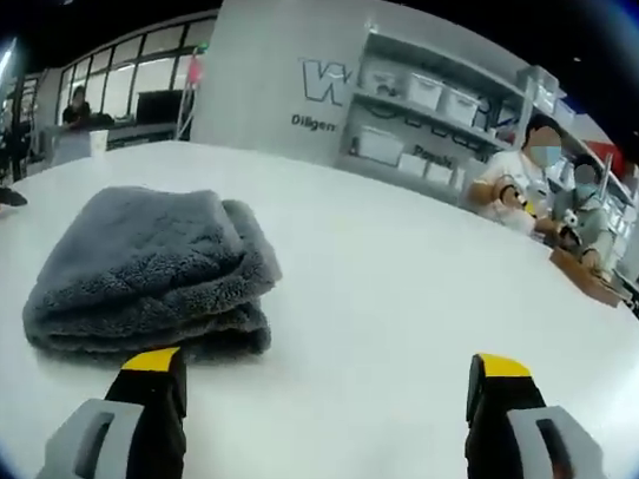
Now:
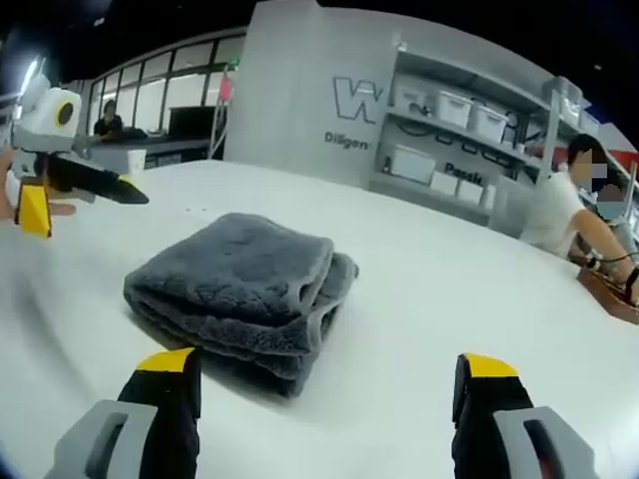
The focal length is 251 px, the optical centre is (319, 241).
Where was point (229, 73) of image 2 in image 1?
[198, 57]
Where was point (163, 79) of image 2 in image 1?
[132, 64]
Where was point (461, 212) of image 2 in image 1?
[429, 192]
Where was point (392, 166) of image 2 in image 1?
[359, 148]
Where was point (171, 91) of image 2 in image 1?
[140, 76]
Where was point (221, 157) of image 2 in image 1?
[186, 139]
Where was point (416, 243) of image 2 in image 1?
[379, 217]
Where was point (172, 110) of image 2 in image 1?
[140, 95]
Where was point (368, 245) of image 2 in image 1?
[326, 218]
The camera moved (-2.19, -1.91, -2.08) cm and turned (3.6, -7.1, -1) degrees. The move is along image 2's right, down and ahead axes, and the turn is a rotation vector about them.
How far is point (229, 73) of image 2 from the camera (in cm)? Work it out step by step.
In image 1: (198, 57)
Lens distortion: too large to triangulate
Depth ≈ 219.7 cm
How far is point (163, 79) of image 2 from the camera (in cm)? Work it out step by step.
In image 1: (132, 64)
Lens distortion: too large to triangulate
Depth ≈ 317.0 cm
